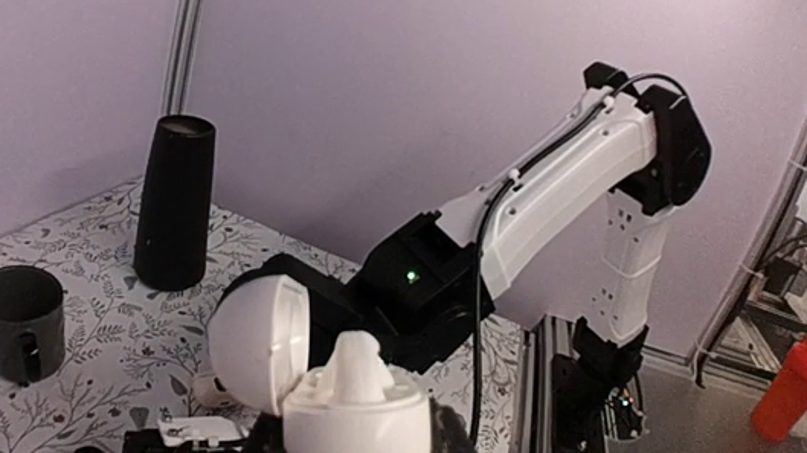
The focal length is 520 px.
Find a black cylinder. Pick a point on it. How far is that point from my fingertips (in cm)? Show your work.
Where the fingertips would meet: at (356, 428), depth ≈ 9.4 cm
Black cylinder: at (174, 206), depth ≈ 58.7 cm
Ahead = object depth - fingertip depth = 58.7 - 9.4 = 49.3 cm
Right of the fingertips ≈ -21.3 cm
Down from the fingertips ≈ -0.3 cm
Distance = sqrt(ahead^2 + right^2 + down^2) = sqrt(49.3^2 + (-21.3)^2 + (-0.3)^2) = 53.7 cm
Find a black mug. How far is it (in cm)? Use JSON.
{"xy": [19, 298], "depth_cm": 44.6}
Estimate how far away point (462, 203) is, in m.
0.356
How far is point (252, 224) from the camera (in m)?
0.849
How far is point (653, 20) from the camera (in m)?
0.637
